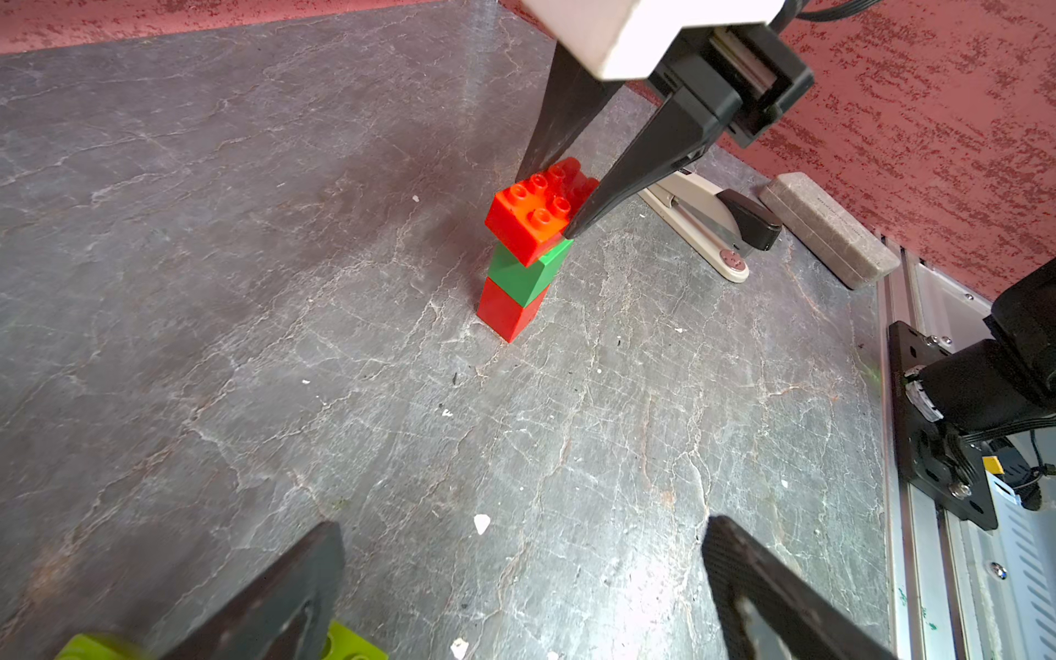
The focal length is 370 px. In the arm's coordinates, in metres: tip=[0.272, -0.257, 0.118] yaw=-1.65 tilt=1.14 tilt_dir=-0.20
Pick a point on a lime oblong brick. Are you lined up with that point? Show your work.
Lime oblong brick: at (518, 280)
Spot straight below the gripper: (465, 582)
Error right in the image ~ 0.011 m
Error up in the image ~ 0.139 m
Image right, in the arm's axes = (cos(yaw), sin(yaw)) = (cos(-1.65), sin(-1.65)) = (-0.079, -0.997)
Image up, in the arm's axes = (-sin(yaw), cos(yaw)) = (0.997, -0.079)
Move = error right * image right + error up * image up = 0.011 * (-0.079, -0.997) + 0.139 * (0.997, -0.079) = (0.138, -0.022) m
New position = tip + move = (0.272, -0.257) + (0.138, -0.022) = (0.410, -0.279) m
Distance to move = sqrt(0.138**2 + (-0.022)**2) = 0.140 m
Lined up (within 0.02 m)? 0.140 >= 0.02, so no
